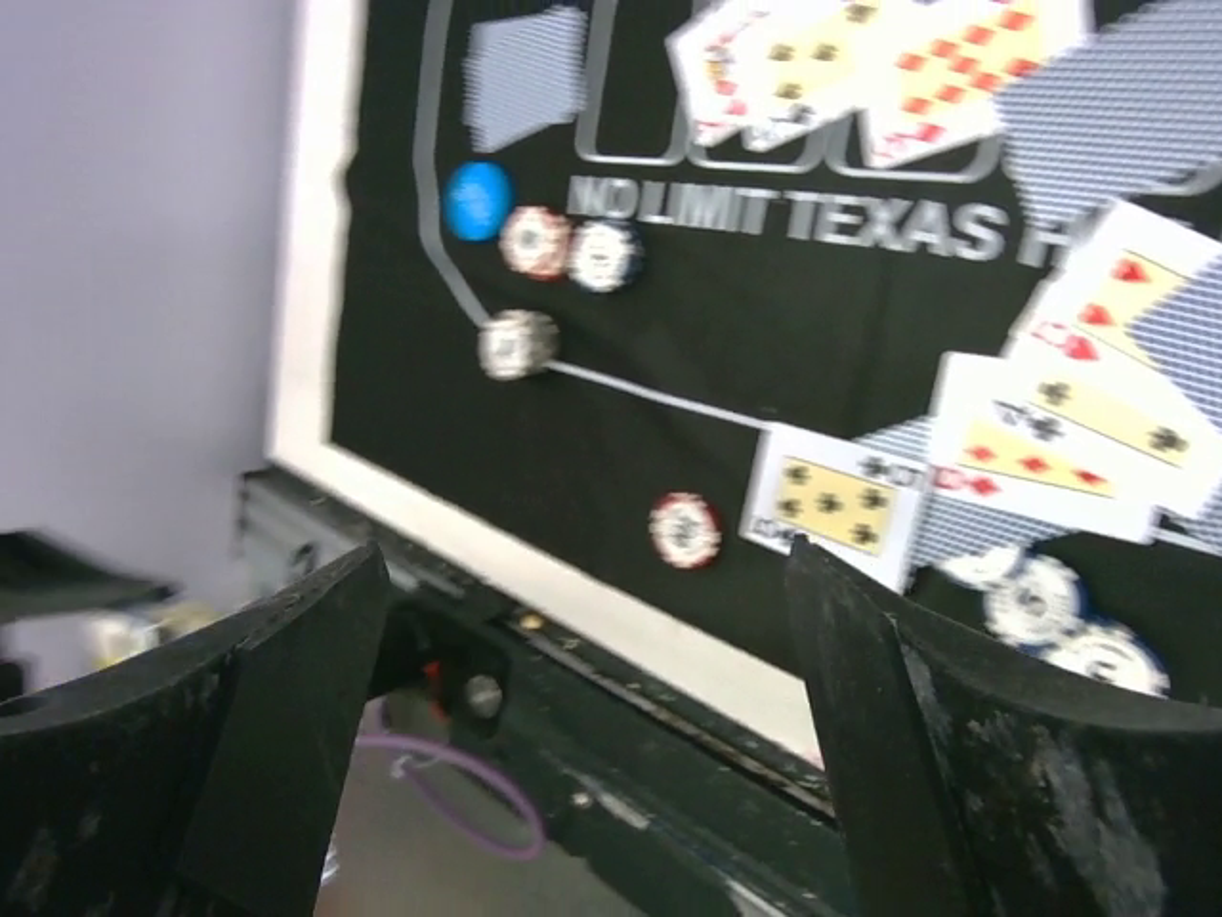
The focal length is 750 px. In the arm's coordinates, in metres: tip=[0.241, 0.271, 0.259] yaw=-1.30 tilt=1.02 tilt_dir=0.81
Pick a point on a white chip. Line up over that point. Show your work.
White chip: pixel (684, 530)
Going straight down, the gripper lands at: (944, 482)
Gap right in the image ≈ -0.136 m
Gap up in the image ≈ -0.032 m
Image right, in the arm's axes = (cos(yaw), sin(yaw)) = (cos(-1.30), sin(-1.30)) = (0.267, -0.964)
Image up, in the arm's axes = (-sin(yaw), cos(yaw)) = (0.964, 0.267)
Move = gap right × image right + gap up × image up = -0.136 × (0.267, -0.964) + (-0.032) × (0.964, 0.267) = (-0.067, 0.123) m
Goal = tip + move = (0.241, 0.271) + (-0.067, 0.123) = (0.174, 0.394) m
Distance to move = √((-0.067)² + 0.123²) = 0.140 m
Lined up before the move (within 0.02 m)? 0.140 ≥ 0.02, so no
